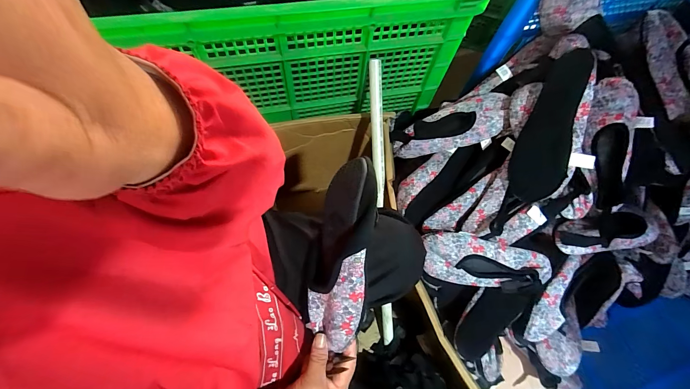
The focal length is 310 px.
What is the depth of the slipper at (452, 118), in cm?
65.8
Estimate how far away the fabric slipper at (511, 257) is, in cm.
59.9
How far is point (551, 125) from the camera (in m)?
0.524
